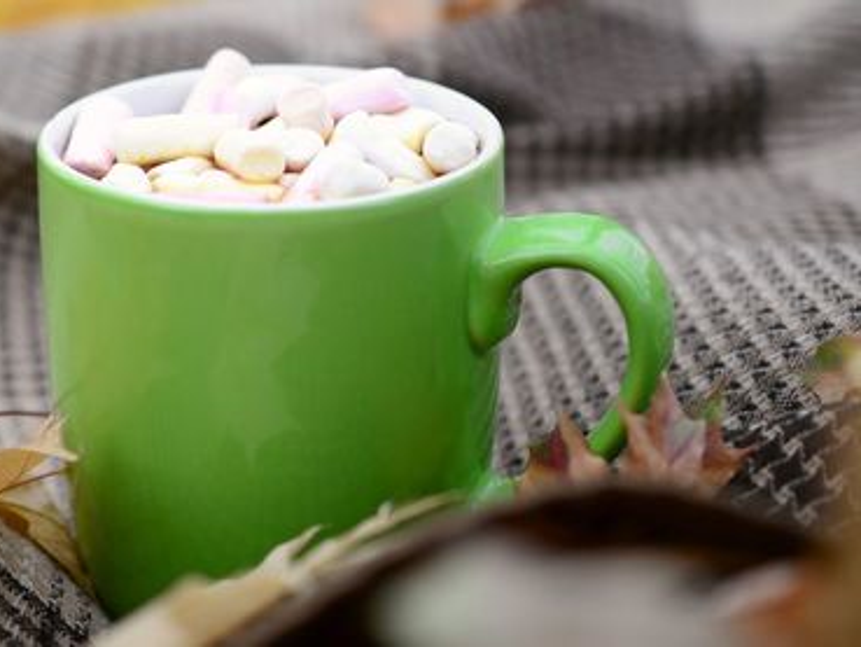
breadth of the green mug @ (295,346): 106 millimeters
the mug rim vs the white marshmallow @ (169,136) bigger: The mug rim
the pile of marshmallows tip-to-tip length: 72 millimeters
